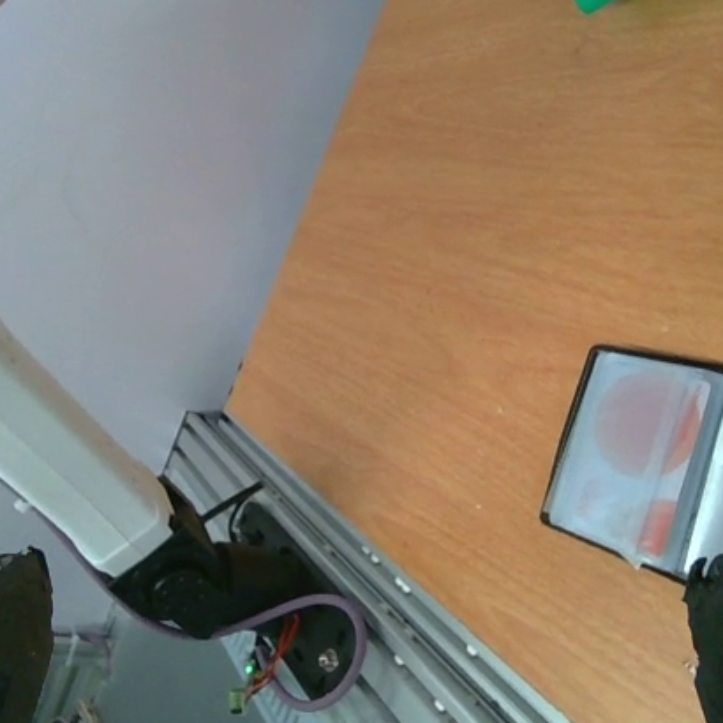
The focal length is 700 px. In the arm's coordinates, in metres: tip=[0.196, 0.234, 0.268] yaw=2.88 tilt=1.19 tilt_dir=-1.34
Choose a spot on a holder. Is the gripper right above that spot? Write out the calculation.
Holder: pixel (722, 477)
Going straight down, the gripper lands: right of the image
Error right in the image ≈ -0.052 m
Error up in the image ≈ 0.083 m
Image right, in the arm's axes = (cos(yaw), sin(yaw)) = (cos(2.88), sin(2.88)) = (-0.966, 0.259)
Image up, in the arm's axes = (-sin(yaw), cos(yaw)) = (-0.259, -0.966)
Move = error right · image right + error up · image up = -0.052 · (-0.966, 0.259) + 0.083 · (-0.259, -0.966) = (0.029, -0.094) m
Goal = tip + move = (0.196, 0.234) + (0.029, -0.094) = (0.225, 0.140) m
Distance to move = √(0.029² + (-0.094)²) = 0.098 m
Lined up (within 0.02 m)? 0.098 ≥ 0.02, so no
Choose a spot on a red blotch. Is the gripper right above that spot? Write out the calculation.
Red blotch: pixel (633, 429)
Going straight down, the gripper lands: right of the image
Error right in the image ≈ -0.084 m
Error up in the image ≈ 0.114 m
Image right, in the arm's axes = (cos(yaw), sin(yaw)) = (cos(2.88), sin(2.88)) = (-0.966, 0.259)
Image up, in the arm's axes = (-sin(yaw), cos(yaw)) = (-0.259, -0.966)
Move = error right · image right + error up · image up = -0.084 · (-0.966, 0.259) + 0.114 · (-0.259, -0.966) = (0.052, -0.132) m
Goal = tip + move = (0.196, 0.234) + (0.052, -0.132) = (0.248, 0.102) m
Distance to move = √(0.052² + (-0.132)²) = 0.142 m
Lined up (within 0.02 m)? 0.142 ≥ 0.02, so no
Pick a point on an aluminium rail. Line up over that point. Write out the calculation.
Aluminium rail: pixel (387, 561)
Going straight down, the gripper lands: right of the image
Error right in the image ≈ -0.293 m
Error up in the image ≈ 0.087 m
Image right, in the arm's axes = (cos(yaw), sin(yaw)) = (cos(2.88), sin(2.88)) = (-0.966, 0.259)
Image up, in the arm's axes = (-sin(yaw), cos(yaw)) = (-0.259, -0.966)
Move = error right · image right + error up · image up = -0.293 · (-0.966, 0.259) + 0.087 · (-0.259, -0.966) = (0.261, -0.160) m
Goal = tip + move = (0.196, 0.234) + (0.261, -0.160) = (0.457, 0.074) m
Distance to move = √(0.261² + (-0.160)²) = 0.306 m
Lined up already (within 0.02 m)? 0.306 ≥ 0.02, so no
